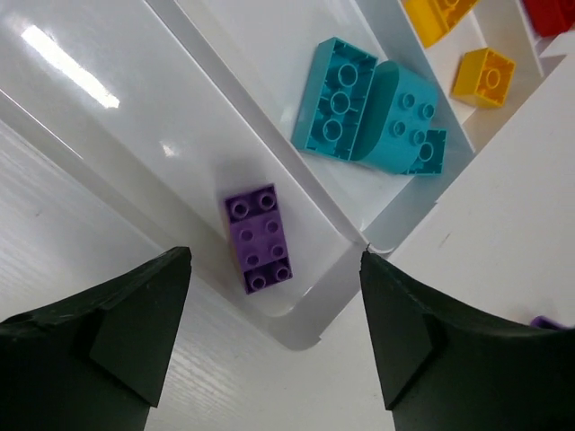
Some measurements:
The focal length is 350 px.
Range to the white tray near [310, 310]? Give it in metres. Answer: 0.240 metres
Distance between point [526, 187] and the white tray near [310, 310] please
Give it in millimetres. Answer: 240 millimetres
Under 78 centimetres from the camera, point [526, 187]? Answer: yes
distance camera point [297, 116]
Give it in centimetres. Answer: 21.8 centimetres
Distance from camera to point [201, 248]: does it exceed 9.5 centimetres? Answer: yes
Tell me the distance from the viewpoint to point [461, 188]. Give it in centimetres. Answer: 29.2 centimetres
